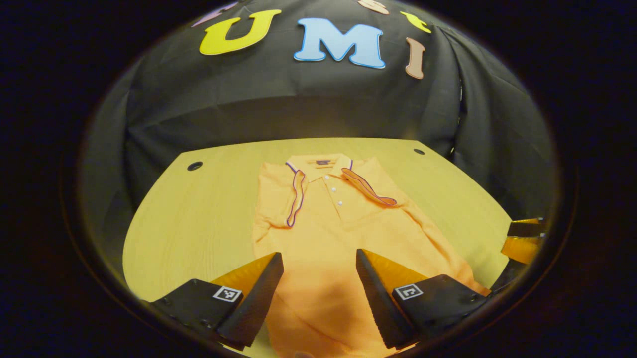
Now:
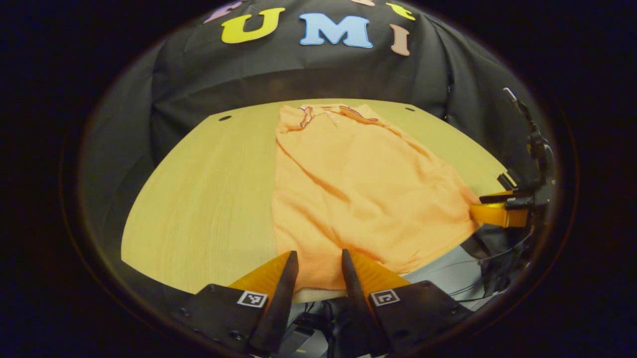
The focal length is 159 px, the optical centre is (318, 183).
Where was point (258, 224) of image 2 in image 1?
out of view
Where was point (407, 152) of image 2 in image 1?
[428, 263]
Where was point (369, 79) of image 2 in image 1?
[374, 112]
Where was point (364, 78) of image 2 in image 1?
[369, 111]
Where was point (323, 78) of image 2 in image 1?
[318, 110]
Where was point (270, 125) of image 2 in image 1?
[244, 200]
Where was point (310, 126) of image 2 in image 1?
[300, 214]
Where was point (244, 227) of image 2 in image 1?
out of view
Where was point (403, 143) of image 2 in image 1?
[425, 244]
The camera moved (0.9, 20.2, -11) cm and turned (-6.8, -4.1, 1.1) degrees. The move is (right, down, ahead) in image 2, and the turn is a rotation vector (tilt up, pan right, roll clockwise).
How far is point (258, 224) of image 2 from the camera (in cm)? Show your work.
In image 1: out of view, so can't triangulate
Estimated depth ≈ 18.4 cm
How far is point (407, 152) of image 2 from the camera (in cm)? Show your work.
In image 1: (428, 263)
Lens distortion: too large to triangulate
Estimated depth ≈ 29.8 cm
